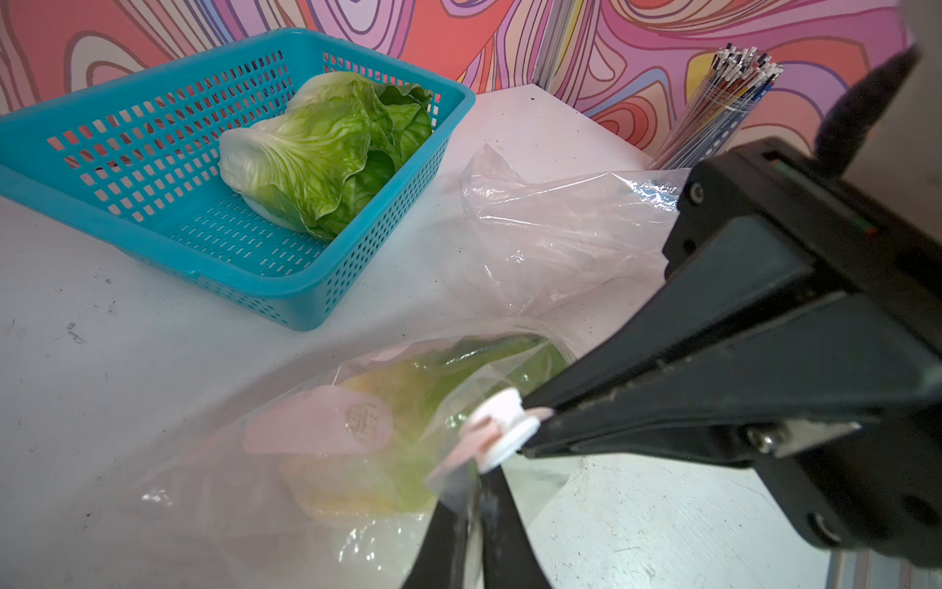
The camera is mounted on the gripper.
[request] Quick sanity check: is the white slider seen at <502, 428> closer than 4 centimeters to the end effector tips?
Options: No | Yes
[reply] Yes
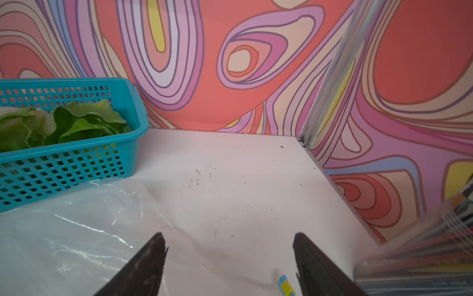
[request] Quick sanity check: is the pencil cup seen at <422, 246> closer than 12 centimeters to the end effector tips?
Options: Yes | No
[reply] No
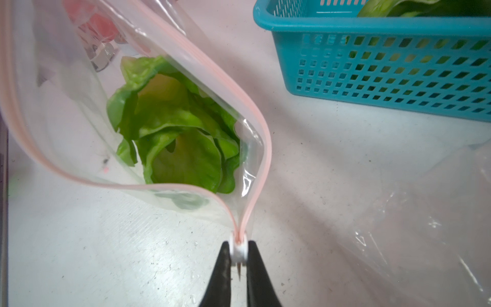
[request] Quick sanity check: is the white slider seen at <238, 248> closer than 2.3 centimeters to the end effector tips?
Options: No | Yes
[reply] Yes
